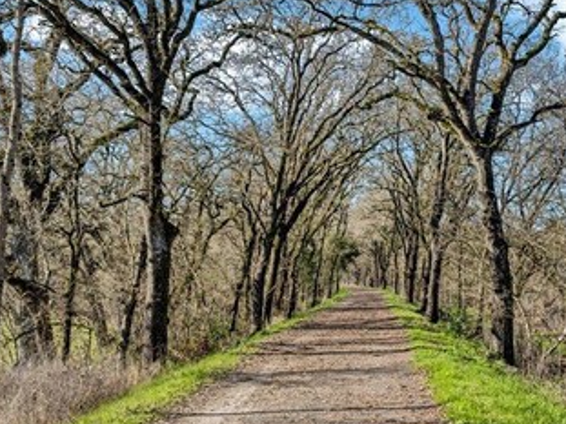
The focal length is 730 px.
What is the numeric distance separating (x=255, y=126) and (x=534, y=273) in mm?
10889

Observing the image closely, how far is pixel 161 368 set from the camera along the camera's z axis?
49.7ft

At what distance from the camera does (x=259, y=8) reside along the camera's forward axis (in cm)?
1823

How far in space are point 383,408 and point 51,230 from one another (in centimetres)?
1203

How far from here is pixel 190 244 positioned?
93.3 feet

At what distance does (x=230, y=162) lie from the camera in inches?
1060

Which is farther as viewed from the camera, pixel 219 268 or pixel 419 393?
pixel 219 268

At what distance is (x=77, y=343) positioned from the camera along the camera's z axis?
26085 mm

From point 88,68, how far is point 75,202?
337 centimetres

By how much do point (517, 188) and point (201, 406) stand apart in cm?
2110

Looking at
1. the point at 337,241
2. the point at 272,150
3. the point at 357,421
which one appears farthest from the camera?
the point at 337,241

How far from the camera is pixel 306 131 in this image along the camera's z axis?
27809mm

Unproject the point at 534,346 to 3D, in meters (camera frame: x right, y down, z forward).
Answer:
(7.04, 3.78, 19.89)

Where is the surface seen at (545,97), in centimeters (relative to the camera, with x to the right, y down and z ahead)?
(872, -383, 2365)

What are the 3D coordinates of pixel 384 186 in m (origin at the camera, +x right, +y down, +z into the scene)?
(5.24, -1.31, 37.17)

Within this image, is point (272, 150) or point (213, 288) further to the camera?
point (213, 288)

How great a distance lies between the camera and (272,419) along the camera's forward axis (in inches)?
384

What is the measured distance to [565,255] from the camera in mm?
18226

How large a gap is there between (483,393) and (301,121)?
58.8 feet

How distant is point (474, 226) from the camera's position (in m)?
26.7

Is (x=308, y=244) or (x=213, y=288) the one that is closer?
(x=213, y=288)

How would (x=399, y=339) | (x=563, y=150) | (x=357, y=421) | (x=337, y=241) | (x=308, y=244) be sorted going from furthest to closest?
1. (x=337, y=241)
2. (x=308, y=244)
3. (x=563, y=150)
4. (x=399, y=339)
5. (x=357, y=421)

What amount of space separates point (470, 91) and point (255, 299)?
11.3 meters
